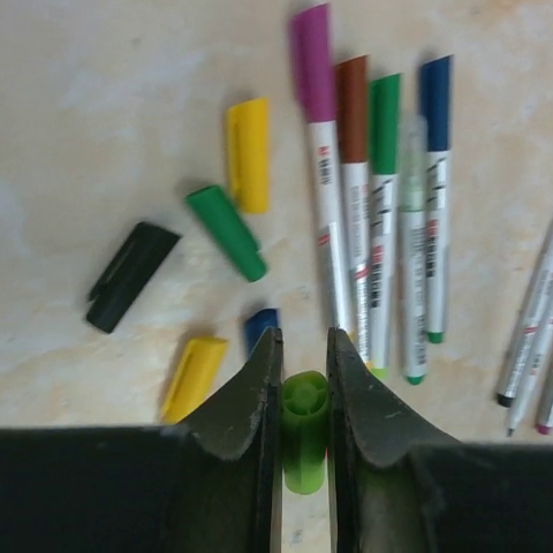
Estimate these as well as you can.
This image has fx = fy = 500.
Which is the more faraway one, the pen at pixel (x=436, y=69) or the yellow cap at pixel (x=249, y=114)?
The pen lies farther out.
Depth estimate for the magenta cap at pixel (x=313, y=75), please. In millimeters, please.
Close to 188 mm.
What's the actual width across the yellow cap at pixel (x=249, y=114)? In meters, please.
That'd be about 0.015 m.
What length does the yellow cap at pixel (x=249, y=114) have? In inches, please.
I'd guess 1.6 in.
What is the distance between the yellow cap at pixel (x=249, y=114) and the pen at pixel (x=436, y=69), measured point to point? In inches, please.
3.8 in or so.
